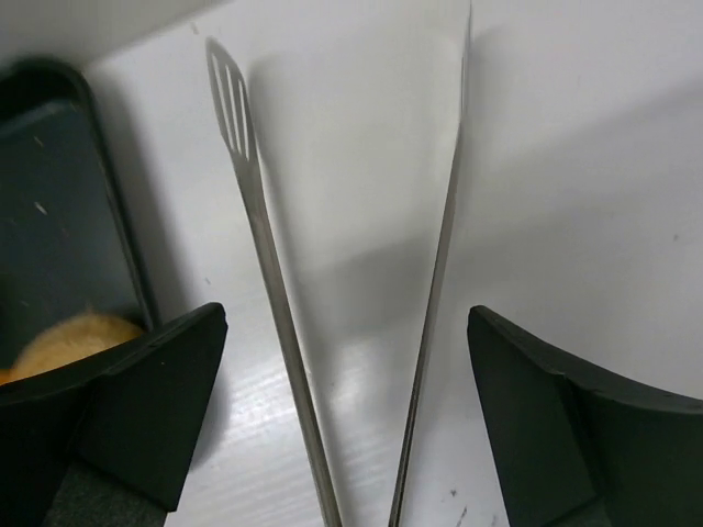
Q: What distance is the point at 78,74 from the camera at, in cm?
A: 22.9 centimetres
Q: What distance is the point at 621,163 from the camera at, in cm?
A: 20.4 centimetres
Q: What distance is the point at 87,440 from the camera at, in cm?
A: 7.8 centimetres
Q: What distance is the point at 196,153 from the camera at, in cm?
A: 23.5 centimetres
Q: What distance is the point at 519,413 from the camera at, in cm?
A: 10.3 centimetres
